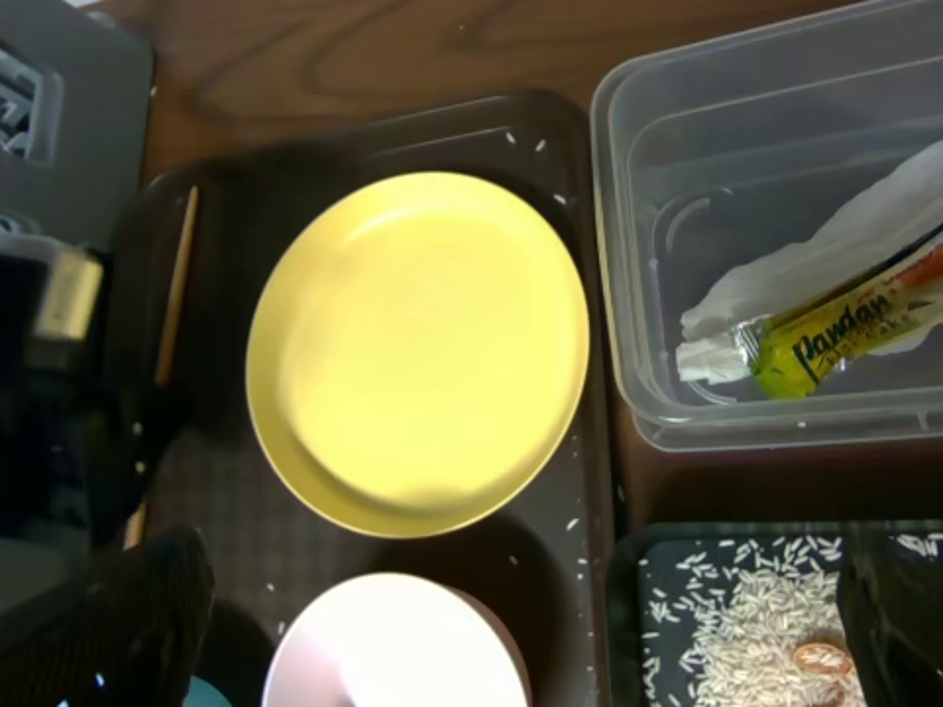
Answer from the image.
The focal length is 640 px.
### Teleop check — nudging the hand 300 millimetres forward, would it still be short of the white bowl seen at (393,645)?
No.

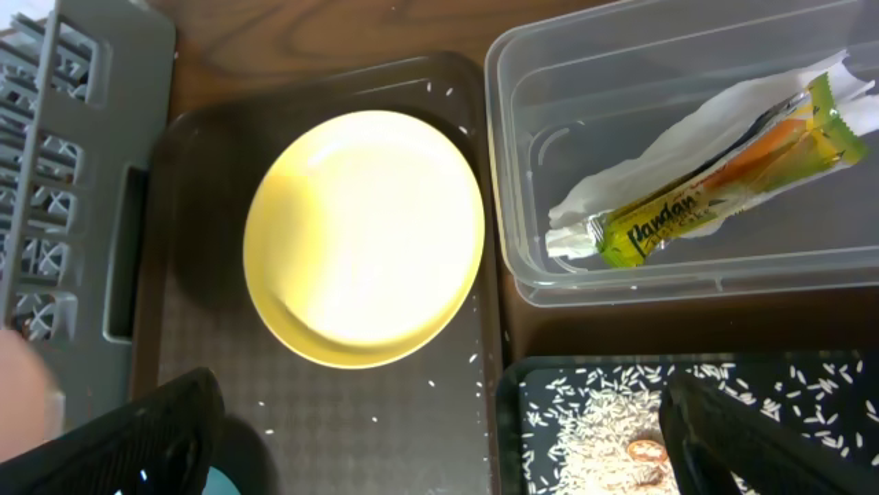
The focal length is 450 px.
### Teleop check — nudging the hand 100 millimetres forward, would it still be short of the dish rack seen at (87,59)?
Yes.

